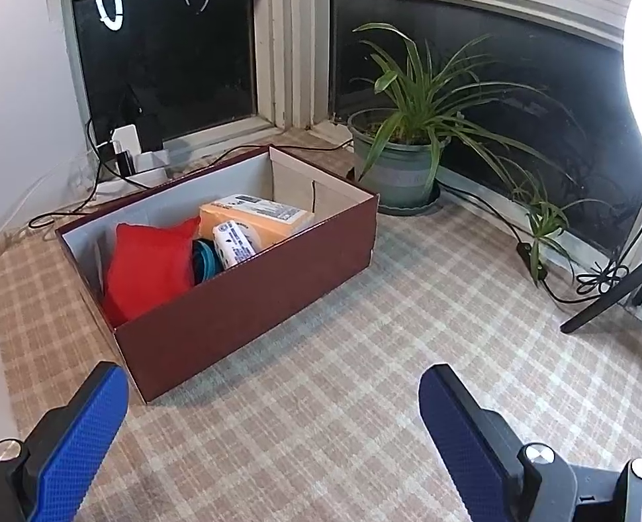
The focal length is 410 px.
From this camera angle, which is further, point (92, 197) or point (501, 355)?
point (92, 197)

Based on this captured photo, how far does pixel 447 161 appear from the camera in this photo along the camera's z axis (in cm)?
70.8

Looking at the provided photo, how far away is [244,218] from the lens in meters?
0.440

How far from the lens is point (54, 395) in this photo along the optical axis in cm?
34.0

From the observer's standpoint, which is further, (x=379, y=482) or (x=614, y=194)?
(x=614, y=194)

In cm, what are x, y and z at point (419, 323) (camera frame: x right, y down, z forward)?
(11.6, 7.2, 46.4)

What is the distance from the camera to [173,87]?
69.7cm

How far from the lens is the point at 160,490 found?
29.0 centimetres

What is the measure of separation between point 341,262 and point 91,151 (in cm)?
45.6

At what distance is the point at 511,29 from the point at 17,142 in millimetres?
770

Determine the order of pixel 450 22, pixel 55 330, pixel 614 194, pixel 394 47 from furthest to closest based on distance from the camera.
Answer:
pixel 394 47, pixel 450 22, pixel 614 194, pixel 55 330

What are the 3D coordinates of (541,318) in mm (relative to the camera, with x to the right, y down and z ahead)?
(288, 74, 473)

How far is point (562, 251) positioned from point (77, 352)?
677 millimetres

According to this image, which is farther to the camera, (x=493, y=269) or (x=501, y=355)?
(x=493, y=269)

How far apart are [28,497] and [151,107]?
763mm

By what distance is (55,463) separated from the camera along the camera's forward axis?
0.064 metres

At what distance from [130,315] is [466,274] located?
0.420m

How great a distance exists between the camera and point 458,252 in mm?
573

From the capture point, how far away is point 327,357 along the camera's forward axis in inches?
16.45

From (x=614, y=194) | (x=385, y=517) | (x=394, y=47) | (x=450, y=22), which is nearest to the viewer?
(x=385, y=517)

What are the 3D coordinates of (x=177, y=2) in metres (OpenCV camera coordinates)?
(-0.247, -0.471, 0.603)

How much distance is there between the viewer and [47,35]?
0.427m

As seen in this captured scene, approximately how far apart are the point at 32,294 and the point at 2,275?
3.37 inches
